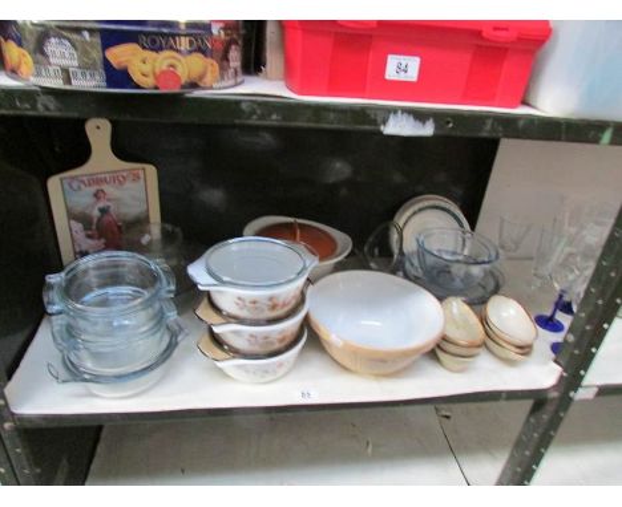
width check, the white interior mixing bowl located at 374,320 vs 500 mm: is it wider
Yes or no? no
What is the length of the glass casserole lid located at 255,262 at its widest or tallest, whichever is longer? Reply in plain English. It's about 185 mm long.
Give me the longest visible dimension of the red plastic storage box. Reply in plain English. Looks like 345 mm.
